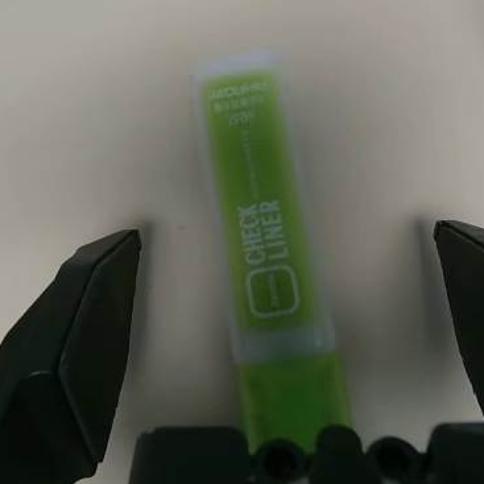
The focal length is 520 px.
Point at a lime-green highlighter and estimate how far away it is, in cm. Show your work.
Position in the image: (281, 327)
Edge pixels: (223, 261), (311, 247)
Size in the image = √((311 − 223)² + (261 − 247)²) = 89 px
True size ≈ 2.3 cm
Distance = focal length × true size ÷ size in the image = 520 × 2.3 ÷ 89 = 13.4 cm
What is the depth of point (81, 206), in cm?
14.1
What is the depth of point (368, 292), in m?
0.135
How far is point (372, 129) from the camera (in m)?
0.140
